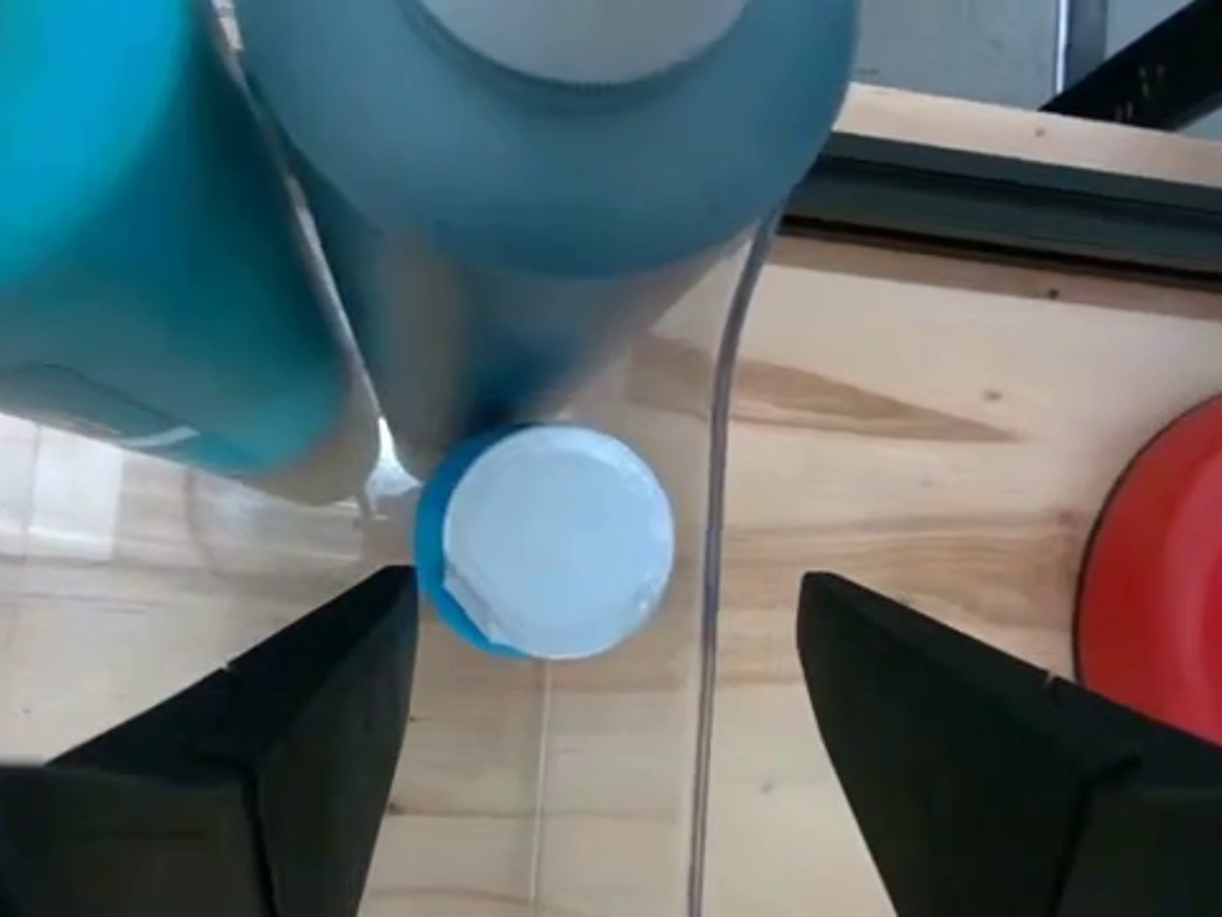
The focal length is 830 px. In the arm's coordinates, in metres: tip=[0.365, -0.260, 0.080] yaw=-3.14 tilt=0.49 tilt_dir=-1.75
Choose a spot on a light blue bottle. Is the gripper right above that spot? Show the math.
Light blue bottle: pixel (8, 233)
Where the gripper would land: (540, 584)
Error right in the picture ≈ -0.052 m
Error up in the picture ≈ 0.028 m
Picture right, in the arm's axes = (cos(yaw), sin(yaw)) = (cos(-3.14), sin(-3.14)) = (-1.000, -0.002)
Picture up, in the arm's axes = (-sin(yaw), cos(yaw)) = (0.002, -1.000)
Move = error right × picture right + error up × picture up = -0.052 × (-1.000, -0.002) + 0.028 × (0.002, -1.000) = (0.052, -0.028) m
Goal = tip + move = (0.365, -0.260) + (0.052, -0.028) = (0.417, -0.288) m
Distance to move = √(0.052² + (-0.028)²) = 0.059 m
Lined up (within 0.02 m)? 0.059 ≥ 0.02, so no
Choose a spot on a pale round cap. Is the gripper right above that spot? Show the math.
Pale round cap: pixel (563, 39)
Where the gripper would land: (540, 584)
Error right in the picture ≈ -0.014 m, ignoring height (the point only appears right of the landing spot because of the viewpoint)
Error up in the picture ≈ 0.039 m
Picture right, in the arm's axes = (cos(yaw), sin(yaw)) = (cos(-3.14), sin(-3.14)) = (-1.000, -0.002)
Picture up, in the arm's axes = (-sin(yaw), cos(yaw)) = (0.002, -1.000)
Move = error right × picture right + error up × picture up = -0.014 × (-1.000, -0.002) + 0.039 × (0.002, -1.000) = (0.014, -0.039) m
Goal = tip + move = (0.365, -0.260) + (0.014, -0.039) = (0.379, -0.299) m
Distance to move = √(0.014² + (-0.039)²) = 0.041 m
Lined up (within 0.02 m)? 0.041 ≥ 0.02, so no
